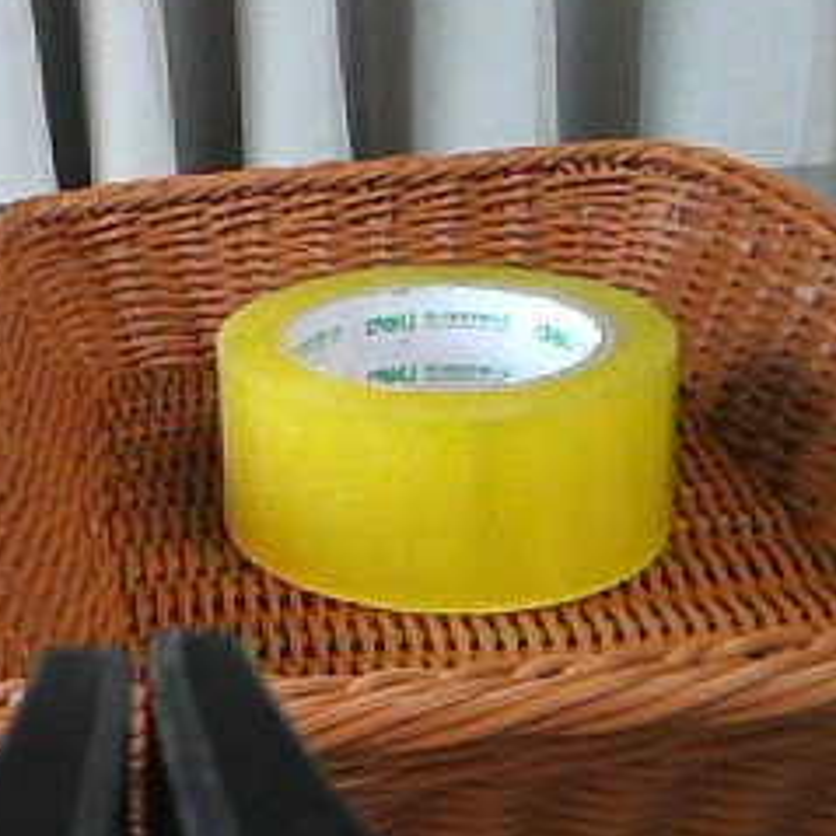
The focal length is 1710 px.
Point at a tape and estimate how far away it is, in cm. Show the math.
Position in the image: (442, 431)
Edges: (225, 438), (673, 438)
Apparent span = 673 - 225 = 448 px
Actual span: about 10.7 cm
Depth = focal length * actual span / apparent span = 1710 * 10.7 / 448 = 40.8 cm
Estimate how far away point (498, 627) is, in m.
0.40
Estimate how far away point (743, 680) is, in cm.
26.0
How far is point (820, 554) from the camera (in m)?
0.41
